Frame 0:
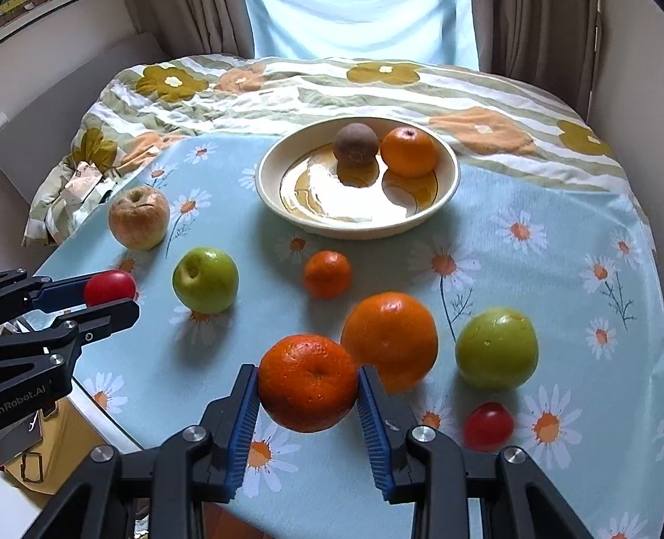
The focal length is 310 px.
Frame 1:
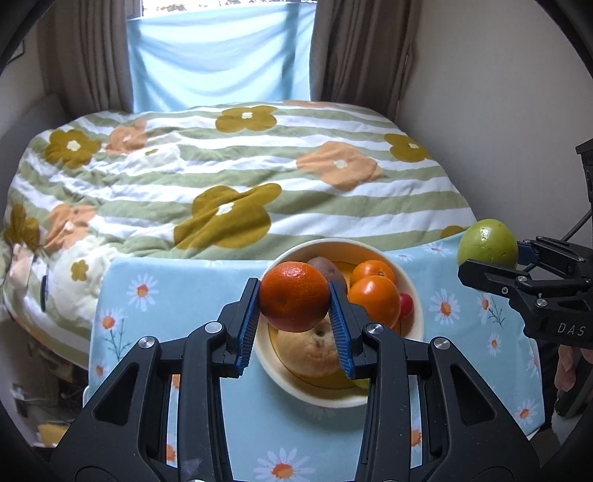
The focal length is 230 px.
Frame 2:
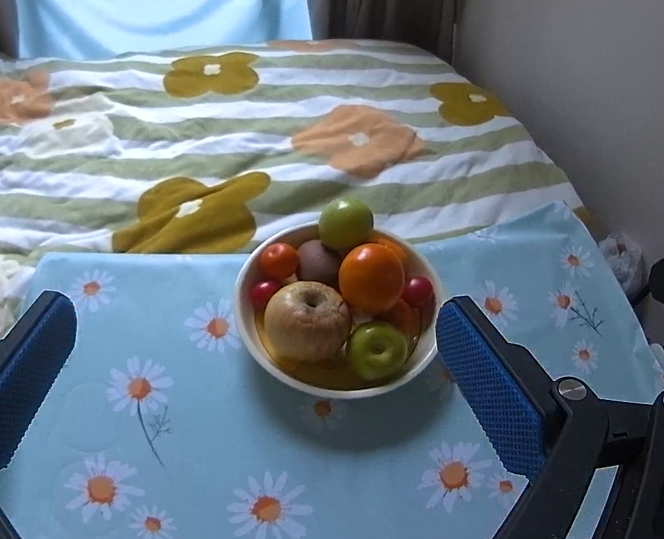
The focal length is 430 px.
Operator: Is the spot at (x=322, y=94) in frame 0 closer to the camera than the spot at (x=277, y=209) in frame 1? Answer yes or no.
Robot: No
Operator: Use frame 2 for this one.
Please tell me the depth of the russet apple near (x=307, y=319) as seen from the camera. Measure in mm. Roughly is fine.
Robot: 336 millimeters
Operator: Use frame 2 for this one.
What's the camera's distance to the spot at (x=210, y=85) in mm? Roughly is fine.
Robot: 996 millimeters
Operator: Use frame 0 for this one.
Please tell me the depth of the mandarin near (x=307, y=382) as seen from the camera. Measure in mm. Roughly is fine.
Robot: 101 millimeters
